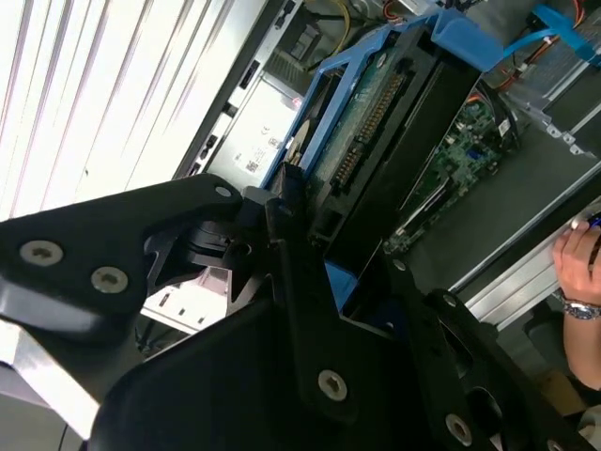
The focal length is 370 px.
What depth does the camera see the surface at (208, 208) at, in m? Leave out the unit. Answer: 0.101
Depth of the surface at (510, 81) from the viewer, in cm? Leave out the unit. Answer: 40.4
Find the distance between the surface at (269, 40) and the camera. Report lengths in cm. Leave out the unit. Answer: 30.2
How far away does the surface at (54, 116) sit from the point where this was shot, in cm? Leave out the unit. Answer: 51.1
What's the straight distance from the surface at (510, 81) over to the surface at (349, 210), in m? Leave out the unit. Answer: 0.391
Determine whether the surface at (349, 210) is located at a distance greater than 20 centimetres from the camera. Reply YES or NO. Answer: NO.
